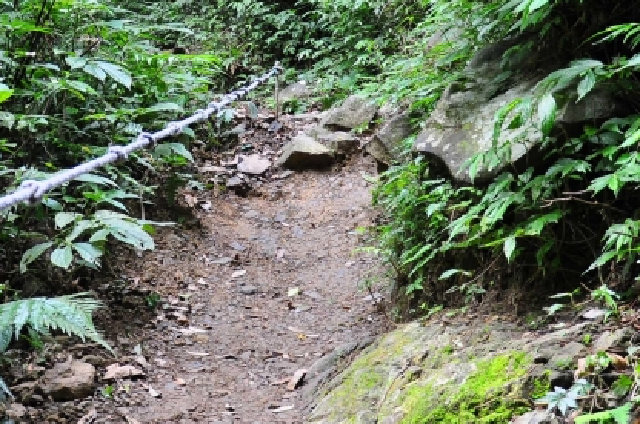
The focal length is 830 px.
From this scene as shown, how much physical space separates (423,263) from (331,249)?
170 cm

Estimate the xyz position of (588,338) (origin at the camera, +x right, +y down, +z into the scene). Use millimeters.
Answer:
(924, 435, 3150)

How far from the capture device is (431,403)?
3229 millimetres

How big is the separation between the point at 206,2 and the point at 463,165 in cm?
658

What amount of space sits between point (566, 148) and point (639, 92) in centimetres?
34

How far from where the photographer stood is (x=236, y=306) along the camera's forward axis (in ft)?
16.1

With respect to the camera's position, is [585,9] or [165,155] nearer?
[585,9]

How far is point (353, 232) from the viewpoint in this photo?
225 inches

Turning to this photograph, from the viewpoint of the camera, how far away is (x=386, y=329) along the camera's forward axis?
4094 mm

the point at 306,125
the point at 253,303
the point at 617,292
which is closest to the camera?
the point at 617,292

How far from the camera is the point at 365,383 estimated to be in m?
3.59

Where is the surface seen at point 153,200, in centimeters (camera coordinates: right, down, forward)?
(-112, -8, 547)

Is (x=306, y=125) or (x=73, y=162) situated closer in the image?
(x=73, y=162)

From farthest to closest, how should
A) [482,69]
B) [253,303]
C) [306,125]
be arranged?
[306,125] → [253,303] → [482,69]

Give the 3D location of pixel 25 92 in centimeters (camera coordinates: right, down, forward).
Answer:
(-168, -68, 455)

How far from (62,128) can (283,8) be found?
5.04m

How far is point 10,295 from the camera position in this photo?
382cm

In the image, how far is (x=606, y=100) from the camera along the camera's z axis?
11.3 ft

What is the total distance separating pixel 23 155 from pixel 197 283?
129 cm

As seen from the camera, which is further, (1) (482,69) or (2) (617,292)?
(1) (482,69)

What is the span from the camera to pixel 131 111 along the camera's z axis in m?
5.26

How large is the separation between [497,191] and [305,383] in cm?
128

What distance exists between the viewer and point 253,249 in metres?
5.68
